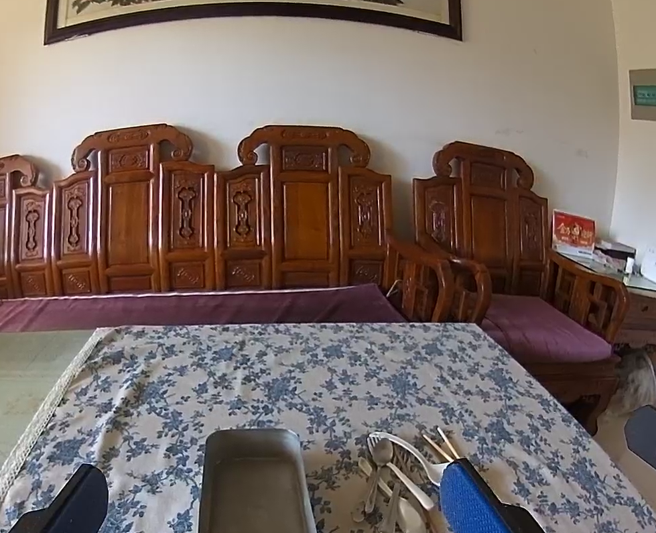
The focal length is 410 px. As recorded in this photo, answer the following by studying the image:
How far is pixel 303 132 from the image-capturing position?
1606mm

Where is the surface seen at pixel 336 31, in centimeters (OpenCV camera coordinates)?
(6.6, -101.4, 156.2)

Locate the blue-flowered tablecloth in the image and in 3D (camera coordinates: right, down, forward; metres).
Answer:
(275,377), at (-0.098, 0.206, 0.748)

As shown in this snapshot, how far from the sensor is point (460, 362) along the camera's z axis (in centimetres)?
86.0

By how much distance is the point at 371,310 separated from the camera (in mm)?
1396

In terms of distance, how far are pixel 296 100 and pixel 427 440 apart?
1.424 meters

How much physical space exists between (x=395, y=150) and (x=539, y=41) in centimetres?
105.2

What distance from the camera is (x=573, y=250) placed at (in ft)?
5.942

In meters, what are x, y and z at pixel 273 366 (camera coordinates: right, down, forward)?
(-0.107, 0.195, 0.786)

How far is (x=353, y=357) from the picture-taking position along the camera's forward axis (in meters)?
0.847

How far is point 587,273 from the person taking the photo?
148.7cm

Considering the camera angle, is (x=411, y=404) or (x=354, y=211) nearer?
(x=411, y=404)

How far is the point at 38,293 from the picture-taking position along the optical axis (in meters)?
1.450

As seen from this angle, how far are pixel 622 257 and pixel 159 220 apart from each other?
2.189 meters

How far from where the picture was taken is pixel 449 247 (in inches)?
68.18

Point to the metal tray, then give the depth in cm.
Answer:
(258, 504), 43.9 cm

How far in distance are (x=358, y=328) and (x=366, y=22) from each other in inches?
53.05

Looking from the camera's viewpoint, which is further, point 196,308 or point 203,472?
point 196,308

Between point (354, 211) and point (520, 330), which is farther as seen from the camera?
point (354, 211)
